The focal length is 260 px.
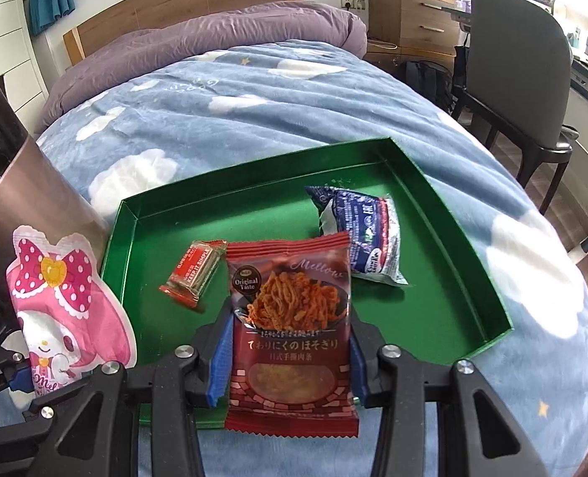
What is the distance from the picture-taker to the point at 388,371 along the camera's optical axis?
0.236ft

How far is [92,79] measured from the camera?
27.51 inches

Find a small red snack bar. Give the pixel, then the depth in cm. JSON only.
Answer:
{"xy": [192, 272], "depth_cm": 18.7}

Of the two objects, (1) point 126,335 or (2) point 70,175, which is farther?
(2) point 70,175

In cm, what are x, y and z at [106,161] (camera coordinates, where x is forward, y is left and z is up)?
(33.6, 31.5, 13.0)

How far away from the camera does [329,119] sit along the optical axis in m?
0.311

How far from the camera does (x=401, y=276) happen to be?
172 millimetres

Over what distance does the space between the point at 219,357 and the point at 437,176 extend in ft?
0.888

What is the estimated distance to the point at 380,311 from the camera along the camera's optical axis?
17.4cm

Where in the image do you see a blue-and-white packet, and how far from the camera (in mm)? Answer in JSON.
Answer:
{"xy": [361, 232], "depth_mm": 166}

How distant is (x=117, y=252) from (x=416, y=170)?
29.4 centimetres

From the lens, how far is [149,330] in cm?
17.8

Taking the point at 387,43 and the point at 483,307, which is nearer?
the point at 483,307

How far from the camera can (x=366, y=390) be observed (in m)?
0.067

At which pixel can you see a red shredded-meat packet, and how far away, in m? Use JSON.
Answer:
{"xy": [290, 332], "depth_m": 0.096}

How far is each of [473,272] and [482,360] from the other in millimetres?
68

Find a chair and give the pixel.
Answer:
[520,82]

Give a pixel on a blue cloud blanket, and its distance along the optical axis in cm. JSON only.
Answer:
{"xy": [253, 116], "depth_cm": 34.8}

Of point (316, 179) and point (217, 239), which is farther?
point (316, 179)

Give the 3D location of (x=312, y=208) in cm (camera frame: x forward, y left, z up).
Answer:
(23.7, -1.7, 2.8)

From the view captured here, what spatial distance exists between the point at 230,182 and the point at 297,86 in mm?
294

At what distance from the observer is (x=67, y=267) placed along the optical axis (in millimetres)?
89
